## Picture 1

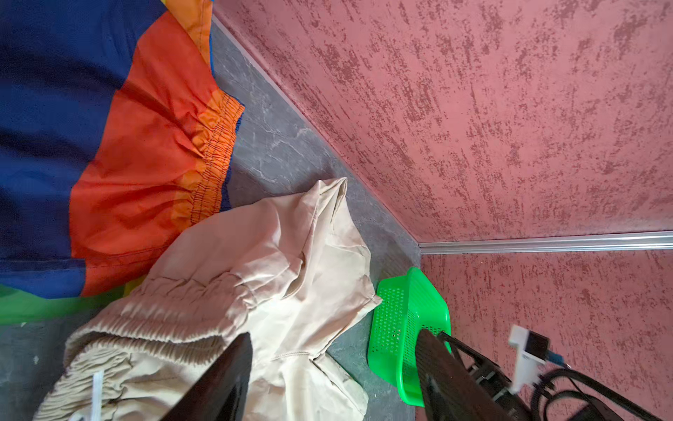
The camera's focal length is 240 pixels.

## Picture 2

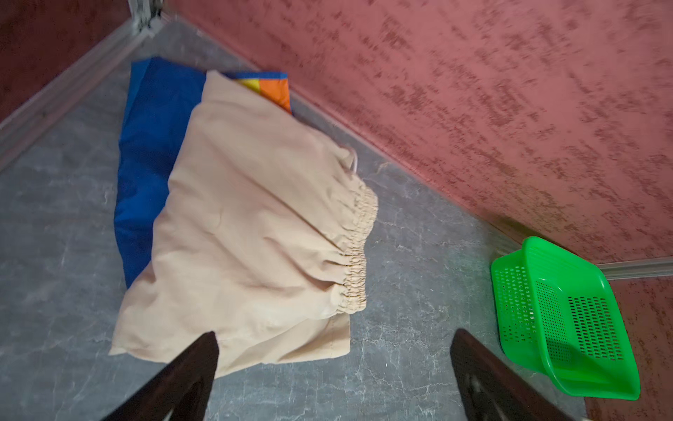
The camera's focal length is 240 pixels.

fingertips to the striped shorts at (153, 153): 207 mm to the left, 19 mm up, 214 mm forward
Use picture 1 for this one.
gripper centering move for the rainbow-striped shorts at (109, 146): 181 mm to the left, 44 mm up
